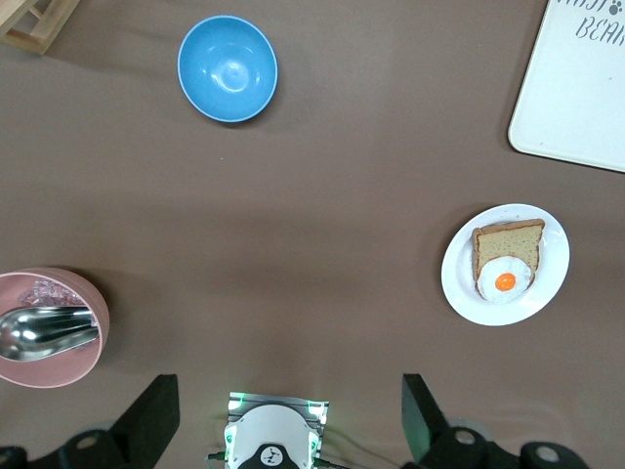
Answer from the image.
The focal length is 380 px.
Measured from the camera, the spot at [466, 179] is 62.9 centimeters away.
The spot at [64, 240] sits 62.5 centimeters from the camera.
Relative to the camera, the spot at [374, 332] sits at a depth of 70.4 centimeters.
